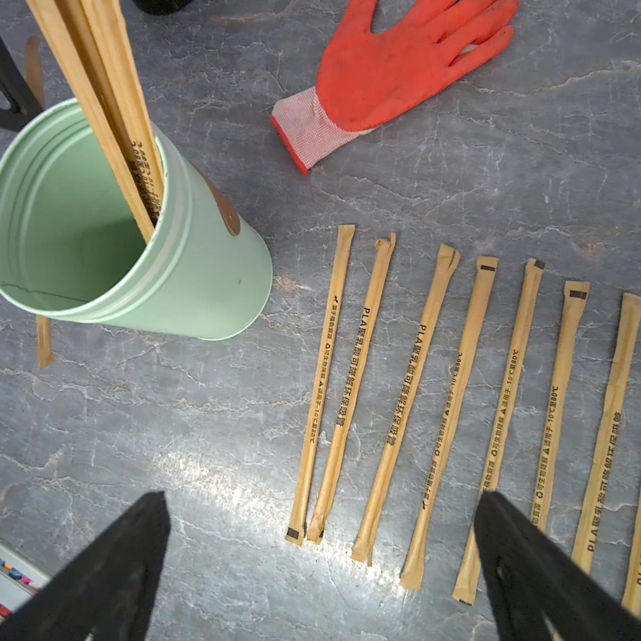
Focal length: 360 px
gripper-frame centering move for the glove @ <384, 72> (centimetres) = right: 5.5, up: 12.1
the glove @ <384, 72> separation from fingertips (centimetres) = 32.9
